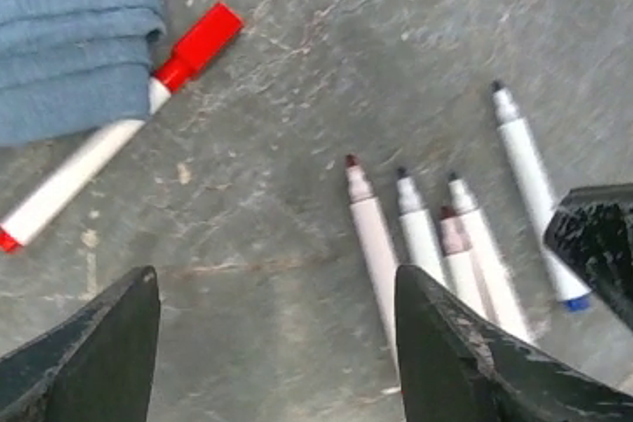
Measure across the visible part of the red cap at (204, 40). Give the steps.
Physical size ≈ 3.3 cm
Edges: (162, 83), (232, 13)
Apparent size = √((232 − 162)² + (83 − 13)²) = 99 px
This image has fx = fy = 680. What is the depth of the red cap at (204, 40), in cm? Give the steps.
Distance = focal length × physical size / apparent size = 680 × 3.3 / 99 = 22.7 cm
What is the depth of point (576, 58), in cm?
26.2
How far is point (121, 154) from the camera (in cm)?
22.3
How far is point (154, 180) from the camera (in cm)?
22.4
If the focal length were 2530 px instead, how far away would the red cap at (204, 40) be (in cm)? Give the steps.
Distance = focal length × physical size / apparent size = 2530 × 3.3 / 99 = 84.3 cm
